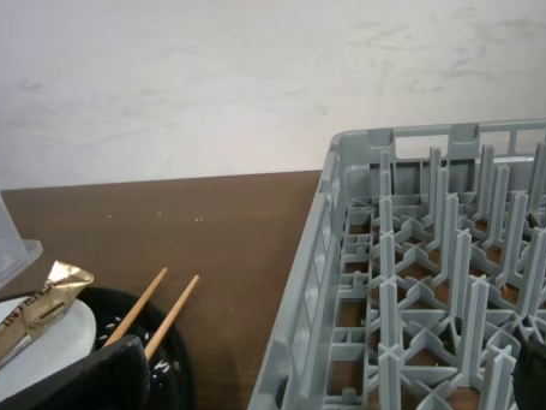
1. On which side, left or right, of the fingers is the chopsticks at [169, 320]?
left
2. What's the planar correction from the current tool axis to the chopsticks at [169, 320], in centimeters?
13.9 to the left, 15.1 down
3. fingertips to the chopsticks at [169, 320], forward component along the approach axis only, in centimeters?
19.6
